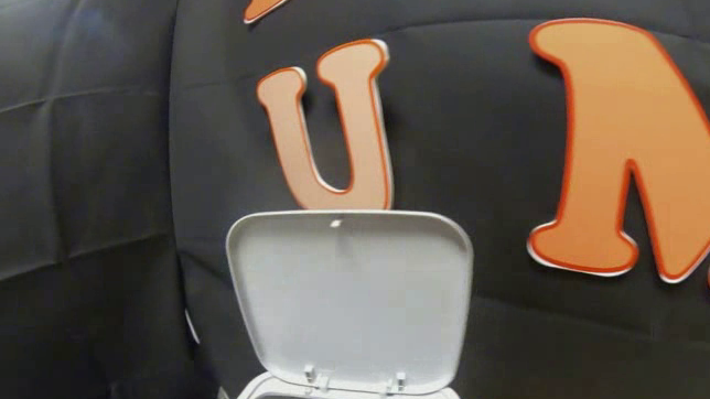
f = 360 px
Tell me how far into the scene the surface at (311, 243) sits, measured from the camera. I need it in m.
About 0.28 metres.
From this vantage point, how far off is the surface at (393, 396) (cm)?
About 31 centimetres.
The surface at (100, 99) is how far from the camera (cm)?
About 66 centimetres.
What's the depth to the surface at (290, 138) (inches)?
About 24 inches.
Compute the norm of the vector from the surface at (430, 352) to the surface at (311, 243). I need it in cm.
About 16 centimetres.
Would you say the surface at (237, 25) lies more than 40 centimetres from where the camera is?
Yep.
